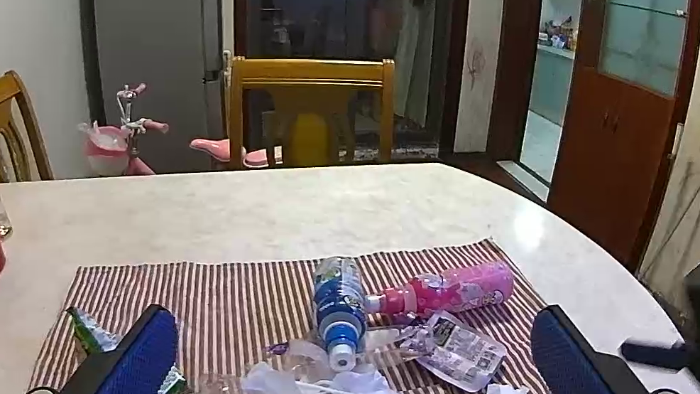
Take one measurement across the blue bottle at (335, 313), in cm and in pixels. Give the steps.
Actual size ≈ 4.8 cm
Edge pixels: (315, 314), (365, 313)
Size in pixels = √((365 − 315)² + (314 − 313)²) = 50 px
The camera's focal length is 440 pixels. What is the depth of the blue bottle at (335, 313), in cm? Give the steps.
Depth = focal length × actual size / size in pixels = 440 × 4.8 / 50 = 42.2 cm
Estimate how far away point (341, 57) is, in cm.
288.0
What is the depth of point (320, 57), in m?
2.845
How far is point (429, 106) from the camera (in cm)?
315.9
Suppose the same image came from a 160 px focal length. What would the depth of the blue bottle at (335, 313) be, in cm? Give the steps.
Depth = focal length × actual size / size in pixels = 160 × 4.8 / 50 = 15.4 cm
